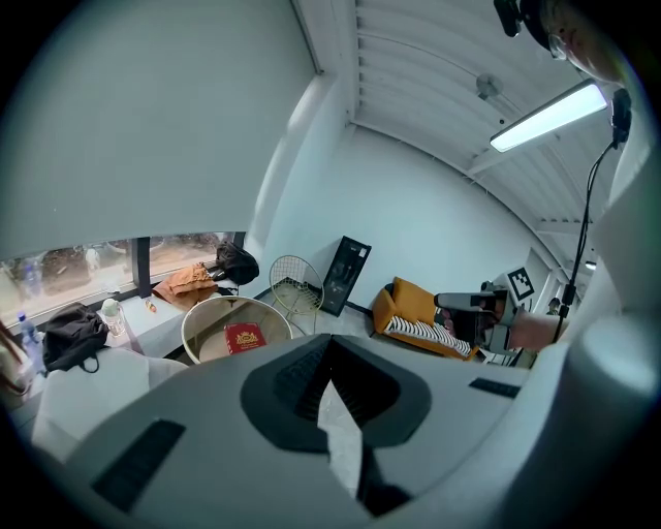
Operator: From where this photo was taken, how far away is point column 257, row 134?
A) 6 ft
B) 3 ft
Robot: B
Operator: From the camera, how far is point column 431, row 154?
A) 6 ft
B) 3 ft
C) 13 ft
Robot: A
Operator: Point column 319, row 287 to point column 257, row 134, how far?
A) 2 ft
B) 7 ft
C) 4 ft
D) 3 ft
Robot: B
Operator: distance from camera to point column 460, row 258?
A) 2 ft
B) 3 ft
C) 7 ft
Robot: C
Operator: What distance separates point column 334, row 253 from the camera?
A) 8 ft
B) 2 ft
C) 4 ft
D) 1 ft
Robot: A
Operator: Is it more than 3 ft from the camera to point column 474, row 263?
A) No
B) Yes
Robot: B
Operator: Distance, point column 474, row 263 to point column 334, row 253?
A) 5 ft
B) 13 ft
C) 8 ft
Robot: C
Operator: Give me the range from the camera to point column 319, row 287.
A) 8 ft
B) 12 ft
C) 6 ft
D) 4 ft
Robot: A
